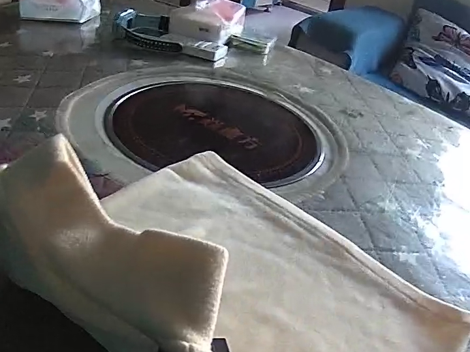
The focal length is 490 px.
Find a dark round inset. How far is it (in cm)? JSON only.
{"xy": [160, 124], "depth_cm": 52.7}
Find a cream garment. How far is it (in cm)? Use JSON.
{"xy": [313, 307], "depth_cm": 33.4}
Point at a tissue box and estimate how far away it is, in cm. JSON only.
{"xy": [73, 1], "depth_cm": 74.7}
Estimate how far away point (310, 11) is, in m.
3.941
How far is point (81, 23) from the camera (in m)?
0.780
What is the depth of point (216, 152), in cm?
49.6
